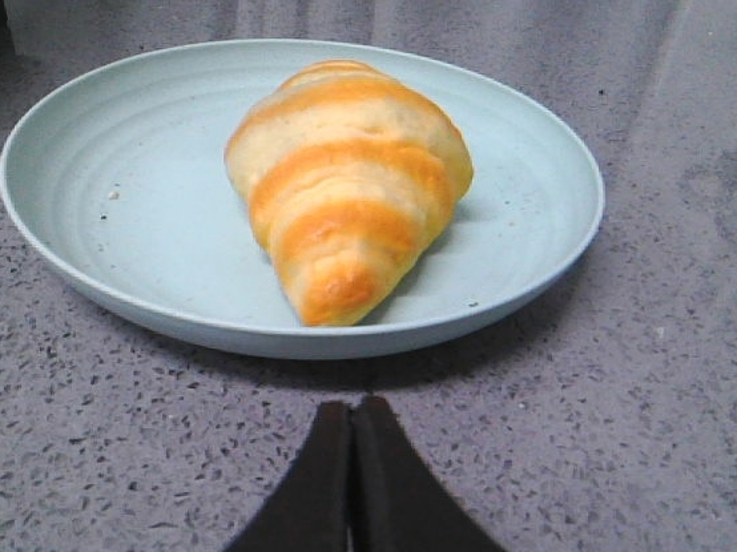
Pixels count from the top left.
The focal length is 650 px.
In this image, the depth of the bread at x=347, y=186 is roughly 0.192 meters.
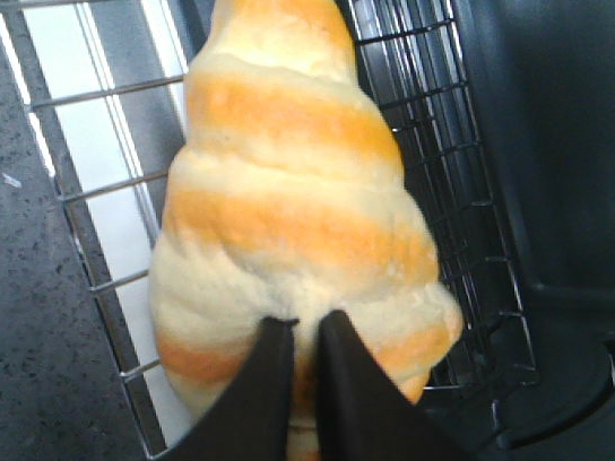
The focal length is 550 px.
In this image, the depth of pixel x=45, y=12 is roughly 0.162 meters.
